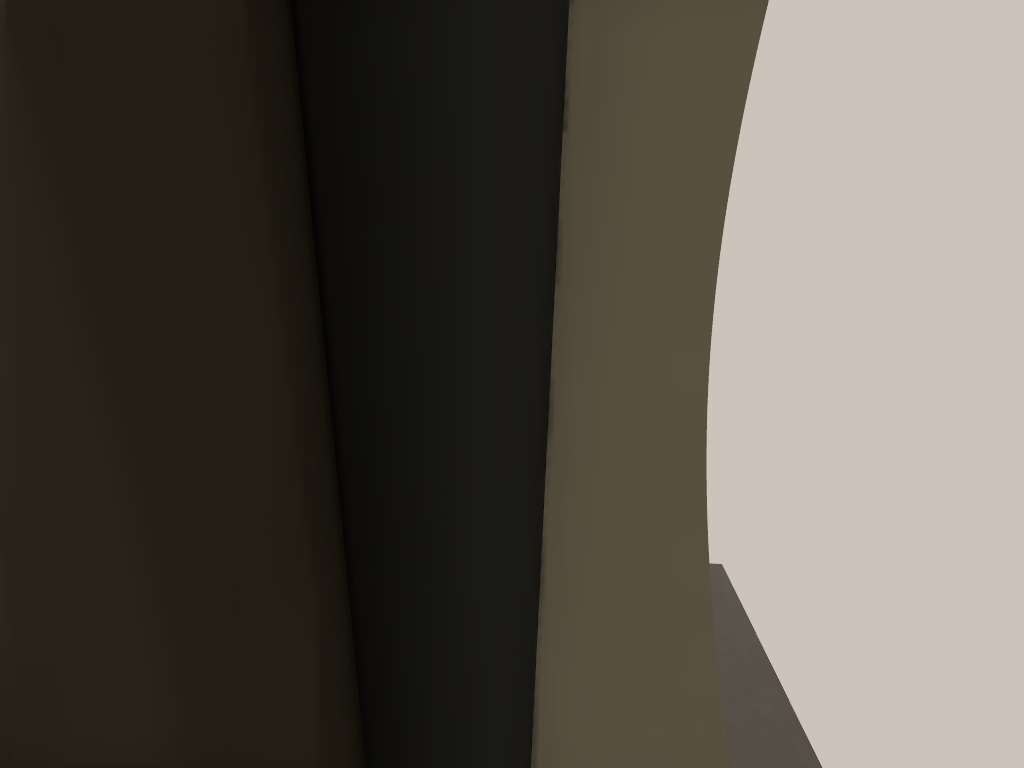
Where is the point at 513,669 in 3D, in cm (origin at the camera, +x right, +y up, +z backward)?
(0.1, -23.3, -41.5)

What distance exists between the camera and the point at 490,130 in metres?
0.288

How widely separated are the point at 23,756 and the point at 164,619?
0.056m

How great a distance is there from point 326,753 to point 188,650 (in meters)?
0.220

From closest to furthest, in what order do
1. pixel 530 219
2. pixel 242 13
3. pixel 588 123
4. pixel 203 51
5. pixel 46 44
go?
pixel 588 123 → pixel 46 44 → pixel 203 51 → pixel 242 13 → pixel 530 219

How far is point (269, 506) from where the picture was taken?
27.6 centimetres

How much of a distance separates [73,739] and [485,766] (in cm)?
38.7

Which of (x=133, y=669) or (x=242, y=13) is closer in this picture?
(x=133, y=669)

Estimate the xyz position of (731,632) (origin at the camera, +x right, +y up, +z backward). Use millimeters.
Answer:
(687, -778, -1593)

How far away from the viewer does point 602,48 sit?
67 millimetres

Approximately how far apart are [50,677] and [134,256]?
13.6 centimetres

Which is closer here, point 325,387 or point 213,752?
point 213,752

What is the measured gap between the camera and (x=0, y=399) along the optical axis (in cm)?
13.6

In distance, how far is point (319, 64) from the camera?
28.4 cm

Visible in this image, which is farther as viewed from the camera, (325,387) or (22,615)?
(325,387)

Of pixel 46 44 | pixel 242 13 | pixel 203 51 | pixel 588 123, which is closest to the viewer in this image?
pixel 588 123

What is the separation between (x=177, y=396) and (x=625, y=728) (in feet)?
0.727

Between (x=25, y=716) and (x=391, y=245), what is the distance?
0.834 ft

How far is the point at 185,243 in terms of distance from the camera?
20.3cm

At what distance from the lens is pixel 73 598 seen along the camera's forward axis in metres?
0.160

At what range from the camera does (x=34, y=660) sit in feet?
0.487

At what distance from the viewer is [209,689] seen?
0.231 meters

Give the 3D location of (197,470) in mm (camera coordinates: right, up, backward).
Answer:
(-134, -37, -216)
